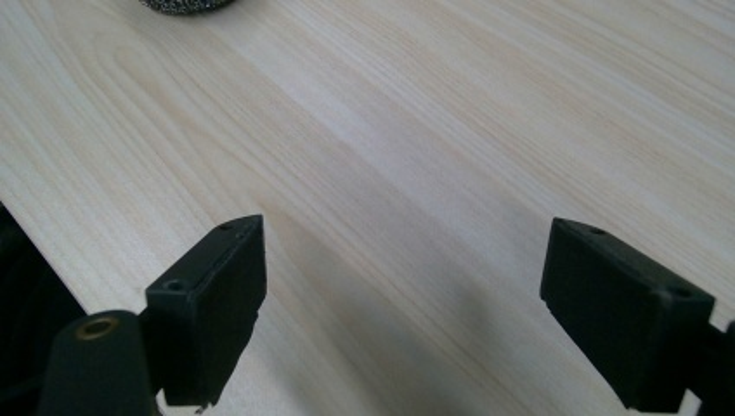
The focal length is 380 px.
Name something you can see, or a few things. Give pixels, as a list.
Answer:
- steel wool (186, 4)

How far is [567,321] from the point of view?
8.5cm

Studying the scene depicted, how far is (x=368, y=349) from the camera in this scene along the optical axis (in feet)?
0.400

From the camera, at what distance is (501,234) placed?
134 mm

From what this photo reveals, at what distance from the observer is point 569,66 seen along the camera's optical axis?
0.156m

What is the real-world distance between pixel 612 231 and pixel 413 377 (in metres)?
0.086

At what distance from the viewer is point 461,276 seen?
12.9 centimetres

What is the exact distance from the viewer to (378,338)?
0.404ft

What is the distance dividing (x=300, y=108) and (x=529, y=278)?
0.352ft

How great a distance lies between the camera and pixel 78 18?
0.171 metres

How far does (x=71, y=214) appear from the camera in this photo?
0.139m

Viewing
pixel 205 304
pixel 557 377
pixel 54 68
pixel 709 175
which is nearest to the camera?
pixel 205 304

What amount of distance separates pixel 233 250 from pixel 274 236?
0.058m

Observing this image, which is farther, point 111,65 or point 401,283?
point 111,65

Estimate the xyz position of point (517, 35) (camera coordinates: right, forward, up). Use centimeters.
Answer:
(6.5, 16.2, 7.5)

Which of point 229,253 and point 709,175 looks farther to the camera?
point 709,175

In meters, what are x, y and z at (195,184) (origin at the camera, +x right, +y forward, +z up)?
(-0.065, 0.142, 0.009)

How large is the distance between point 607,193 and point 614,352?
8.4 cm
